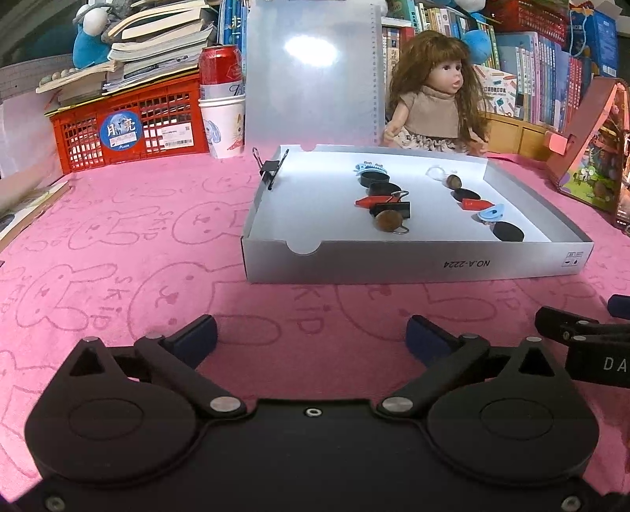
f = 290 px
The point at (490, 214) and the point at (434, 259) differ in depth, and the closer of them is the point at (434, 259).
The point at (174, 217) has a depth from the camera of 0.271m.
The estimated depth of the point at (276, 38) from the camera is 0.394m.
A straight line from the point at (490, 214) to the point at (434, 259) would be 0.141m long.
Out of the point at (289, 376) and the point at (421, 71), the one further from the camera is the point at (421, 71).
